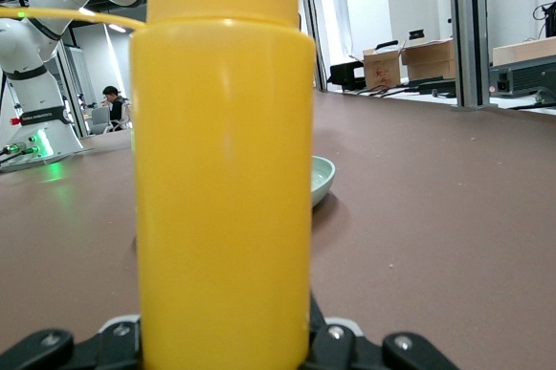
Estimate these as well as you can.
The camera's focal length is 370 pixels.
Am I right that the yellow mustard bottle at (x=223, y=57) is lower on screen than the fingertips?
No.
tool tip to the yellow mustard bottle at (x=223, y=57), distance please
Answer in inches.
5 inches from the fingertips.
